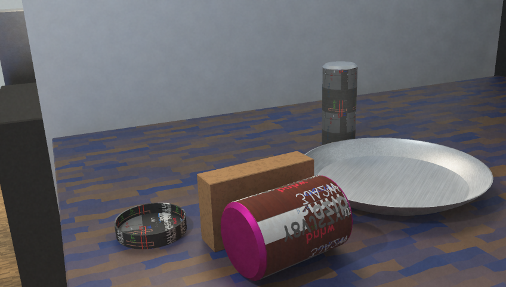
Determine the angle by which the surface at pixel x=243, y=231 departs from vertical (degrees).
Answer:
0
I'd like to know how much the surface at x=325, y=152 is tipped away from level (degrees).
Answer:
43
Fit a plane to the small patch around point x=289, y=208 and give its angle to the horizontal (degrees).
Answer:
36
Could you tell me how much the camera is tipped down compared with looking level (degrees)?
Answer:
19
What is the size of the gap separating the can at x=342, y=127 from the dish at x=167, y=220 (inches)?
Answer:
12
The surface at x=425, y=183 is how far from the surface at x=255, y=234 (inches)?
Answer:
12
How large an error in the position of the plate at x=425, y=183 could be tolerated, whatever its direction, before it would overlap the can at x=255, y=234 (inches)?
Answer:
2
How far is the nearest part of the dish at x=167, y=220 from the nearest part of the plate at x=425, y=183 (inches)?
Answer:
6
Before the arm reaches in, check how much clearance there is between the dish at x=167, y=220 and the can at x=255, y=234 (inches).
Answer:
3
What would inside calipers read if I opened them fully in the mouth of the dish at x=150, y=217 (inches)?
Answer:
3
